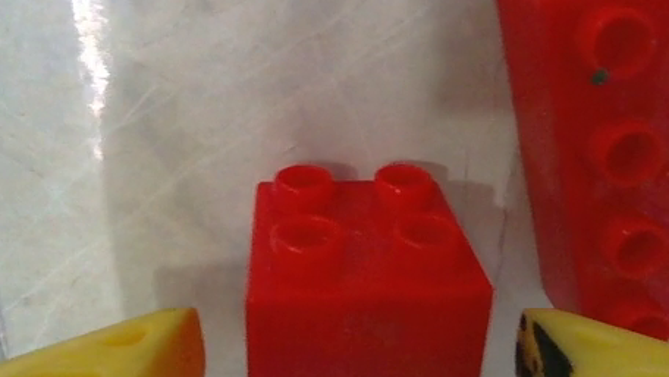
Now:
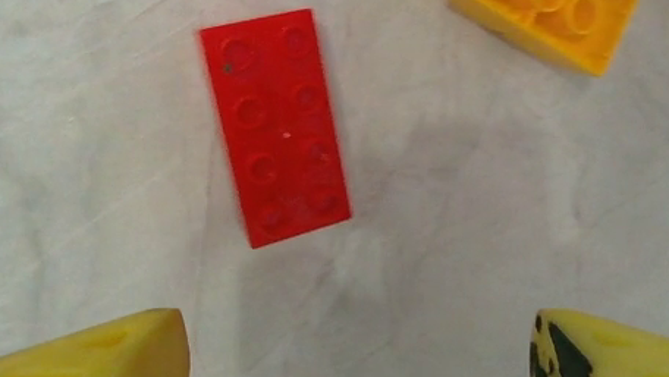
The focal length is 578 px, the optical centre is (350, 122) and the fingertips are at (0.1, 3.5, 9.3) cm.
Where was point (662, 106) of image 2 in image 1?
out of view
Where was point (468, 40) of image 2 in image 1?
out of view
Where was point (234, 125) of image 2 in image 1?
[592, 177]
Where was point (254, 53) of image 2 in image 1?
[630, 37]
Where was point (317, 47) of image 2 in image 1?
out of view
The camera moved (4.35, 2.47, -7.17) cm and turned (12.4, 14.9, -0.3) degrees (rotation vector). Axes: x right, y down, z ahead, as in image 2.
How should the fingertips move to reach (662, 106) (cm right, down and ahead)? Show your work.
Same point in image 1: out of view, so can't triangulate
Depth by eye ~ 23.4 cm
Right of the camera = (x - centre x) * depth / focal length = (662 - 350) * 23.4 / 578 = 12.6 cm
Down from the camera = (y - centre y) * depth / focal length = (106 - 122) * 23.4 / 578 = -0.6 cm
From the fingertips = (right, down, depth) - fingertips = (12.6, -0.6, 23.4) - (0.1, 3.5, 9.3) = (12.5, -4.1, 14.1) cm
Between the fingers? no
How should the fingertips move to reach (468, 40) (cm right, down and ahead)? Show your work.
Same point in image 1: out of view, so can't triangulate
Depth by eye ~ 19.8 cm
Right of the camera = (x - centre x) * depth / focal length = (468 - 350) * 19.8 / 578 = 4.0 cm
Down from the camera = (y - centre y) * depth / focal length = (40 - 122) * 19.8 / 578 = -2.8 cm
From the fingertips = (right, down, depth) - fingertips = (4.0, -2.8, 19.8) - (0.1, 3.5, 9.3) = (3.9, -6.3, 10.5) cm
Between the fingers? no
